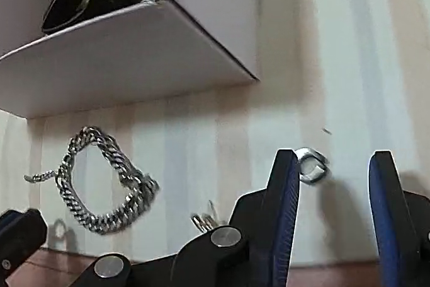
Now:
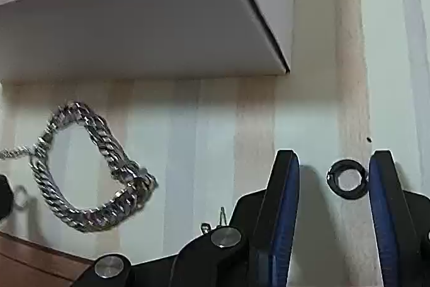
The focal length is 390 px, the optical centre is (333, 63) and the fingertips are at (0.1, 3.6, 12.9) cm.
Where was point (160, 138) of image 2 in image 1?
[159, 148]
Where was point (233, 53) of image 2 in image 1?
[204, 72]
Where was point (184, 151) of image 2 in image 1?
[178, 156]
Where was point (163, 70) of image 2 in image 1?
[154, 91]
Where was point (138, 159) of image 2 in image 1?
[142, 168]
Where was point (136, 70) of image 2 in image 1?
[134, 94]
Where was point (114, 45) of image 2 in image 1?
[108, 75]
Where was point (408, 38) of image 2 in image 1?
[359, 36]
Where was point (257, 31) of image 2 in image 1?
[215, 52]
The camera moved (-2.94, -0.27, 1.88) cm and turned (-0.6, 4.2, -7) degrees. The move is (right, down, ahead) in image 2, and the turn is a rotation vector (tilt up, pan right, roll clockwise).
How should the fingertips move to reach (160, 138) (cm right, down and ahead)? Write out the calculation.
Same point in image 1: (159, 148)
Lens distortion: too large to triangulate
Estimated depth ≈ 14.2 cm
Right of the camera ≈ -6.9 cm
Down from the camera ≈ 3.0 cm
From the fingertips = (right, down, depth) − fingertips = (-6.9, 3.0, 14.2) − (0.1, 3.6, 12.9) = (-7.0, -0.6, 1.3) cm
Would closing now pinch that exact spot? no
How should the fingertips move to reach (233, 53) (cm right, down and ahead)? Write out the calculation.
Same point in image 1: (204, 72)
Lens distortion: too large to triangulate
Estimated depth ≈ 13.1 cm
Right of the camera = (x − centre x) × depth / focal length = (233 − 333) × 13.1 / 390 = -3.4 cm
Down from the camera = (y − centre y) × depth / focal length = (53 − 63) × 13.1 / 390 = -0.3 cm
From the fingertips = (right, down, depth) − fingertips = (-3.4, -0.3, 13.1) − (0.1, 3.6, 12.9) = (-3.5, -3.9, 0.2) cm
Would closing now pinch that exact spot? no
